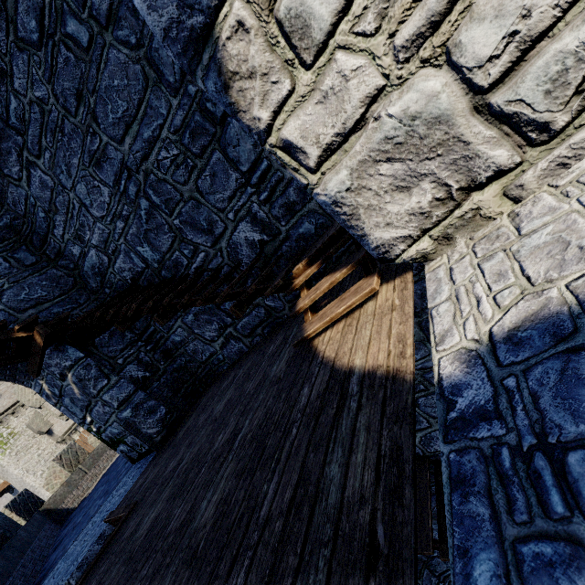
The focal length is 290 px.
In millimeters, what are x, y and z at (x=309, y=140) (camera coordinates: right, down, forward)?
(119, -1074, 2064)

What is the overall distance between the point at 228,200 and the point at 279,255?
1.10 meters

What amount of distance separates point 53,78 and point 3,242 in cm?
376

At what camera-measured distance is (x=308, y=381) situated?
2.44 meters

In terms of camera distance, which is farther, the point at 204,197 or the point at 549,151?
the point at 204,197

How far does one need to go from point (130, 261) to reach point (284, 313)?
3.24 meters

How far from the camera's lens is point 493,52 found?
1554 millimetres

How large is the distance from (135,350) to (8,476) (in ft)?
128

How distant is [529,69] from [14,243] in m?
8.47

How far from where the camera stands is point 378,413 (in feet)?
4.83

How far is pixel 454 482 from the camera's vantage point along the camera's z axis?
3.17 ft

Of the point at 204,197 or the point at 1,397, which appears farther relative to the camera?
the point at 1,397

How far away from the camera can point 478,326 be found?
138 cm

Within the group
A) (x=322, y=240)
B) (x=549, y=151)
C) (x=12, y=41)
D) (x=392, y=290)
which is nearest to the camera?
(x=549, y=151)

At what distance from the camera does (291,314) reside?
3.40 meters

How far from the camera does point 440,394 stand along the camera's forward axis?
50.3 inches

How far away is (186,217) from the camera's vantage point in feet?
15.5

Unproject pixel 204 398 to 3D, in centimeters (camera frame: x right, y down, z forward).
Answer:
(-179, 215, 595)

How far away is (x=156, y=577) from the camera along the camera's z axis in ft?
6.81

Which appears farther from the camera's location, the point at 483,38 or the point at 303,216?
the point at 303,216

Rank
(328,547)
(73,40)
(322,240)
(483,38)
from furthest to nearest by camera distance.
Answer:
(73,40) → (322,240) → (483,38) → (328,547)

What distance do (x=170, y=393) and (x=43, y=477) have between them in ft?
117

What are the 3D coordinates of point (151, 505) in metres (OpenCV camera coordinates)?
(-1.67, 2.52, 3.46)
